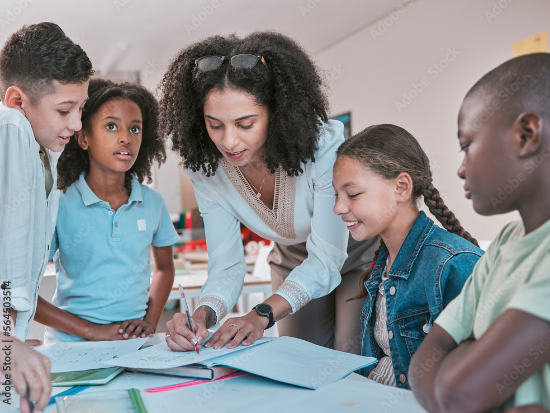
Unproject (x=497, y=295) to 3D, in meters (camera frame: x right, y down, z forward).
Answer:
(0.29, 0.11, 0.62)

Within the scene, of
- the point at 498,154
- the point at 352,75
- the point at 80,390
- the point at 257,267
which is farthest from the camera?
the point at 352,75

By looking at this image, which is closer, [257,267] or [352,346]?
[352,346]

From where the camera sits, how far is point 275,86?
131 cm

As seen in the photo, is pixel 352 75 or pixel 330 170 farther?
pixel 352 75

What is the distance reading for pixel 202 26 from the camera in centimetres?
496

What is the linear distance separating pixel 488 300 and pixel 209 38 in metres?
1.07

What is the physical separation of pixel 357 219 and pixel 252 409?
1.95 feet

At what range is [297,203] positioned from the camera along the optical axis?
4.68ft

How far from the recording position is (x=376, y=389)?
0.83 meters

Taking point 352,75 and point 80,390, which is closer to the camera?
point 80,390

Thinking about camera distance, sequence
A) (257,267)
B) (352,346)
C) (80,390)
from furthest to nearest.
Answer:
(257,267) → (352,346) → (80,390)

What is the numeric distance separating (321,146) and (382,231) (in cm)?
32

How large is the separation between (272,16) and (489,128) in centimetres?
450

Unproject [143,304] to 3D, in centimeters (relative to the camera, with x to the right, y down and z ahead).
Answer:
(-44, 33, 161)

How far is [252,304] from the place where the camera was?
3.57 meters

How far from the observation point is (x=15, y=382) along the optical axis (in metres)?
0.70

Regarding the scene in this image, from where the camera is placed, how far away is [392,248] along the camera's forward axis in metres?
1.23

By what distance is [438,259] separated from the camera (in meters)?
1.07

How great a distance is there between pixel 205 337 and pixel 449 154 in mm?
3514

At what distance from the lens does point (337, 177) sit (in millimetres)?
1237

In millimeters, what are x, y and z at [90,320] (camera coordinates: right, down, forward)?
(-578, 359, 1494)

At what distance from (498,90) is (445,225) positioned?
686mm
